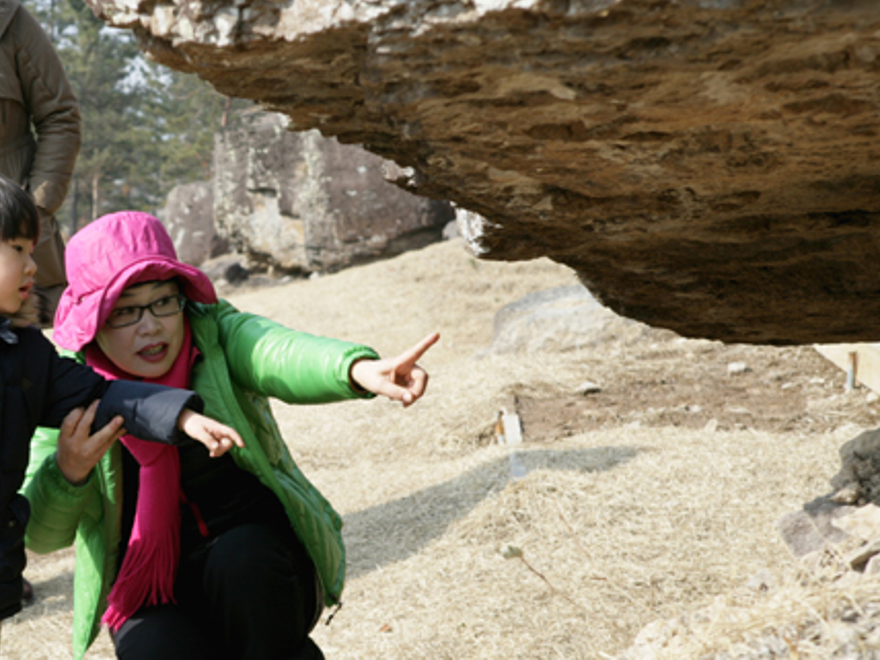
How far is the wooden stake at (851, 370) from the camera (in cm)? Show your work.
Opposite edges: (852, 350), (851, 390)
Physical size ≈ 23.8 cm
Size in pixels = √((852 − 851)² + (390 − 350)²) = 40 px
Focal length ≈ 1020 px
Depth = focal length × physical size / size in pixels = 1020 × 23.8 / 40 = 606.9 cm
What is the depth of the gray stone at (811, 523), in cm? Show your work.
Opposite edges: (781, 536), (855, 508)
Physical size ≈ 23.9 cm
Size in pixels = √((855 − 781)² + (536 − 508)²) = 79 px
Depth = focal length × physical size / size in pixels = 1020 × 23.9 / 79 = 308.6 cm
